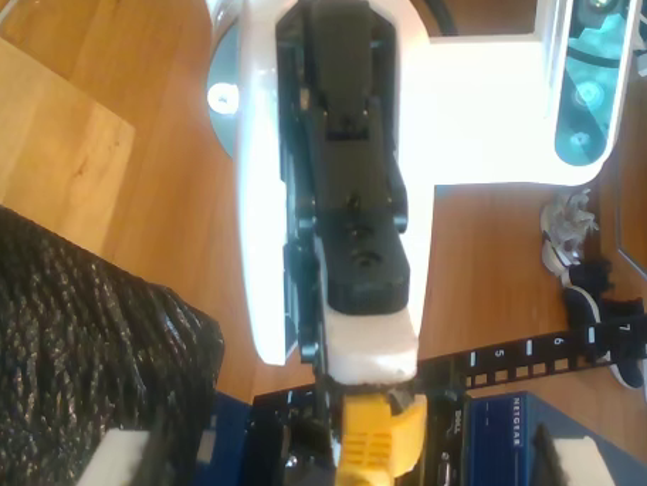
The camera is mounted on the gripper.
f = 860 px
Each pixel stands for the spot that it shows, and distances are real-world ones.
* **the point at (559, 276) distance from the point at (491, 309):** 0.5 m
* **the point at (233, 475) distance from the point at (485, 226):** 2.0 m
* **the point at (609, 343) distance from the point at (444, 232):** 1.9 m
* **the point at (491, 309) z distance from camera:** 2.6 m
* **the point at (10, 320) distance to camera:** 0.5 m
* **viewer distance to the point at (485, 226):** 2.6 m
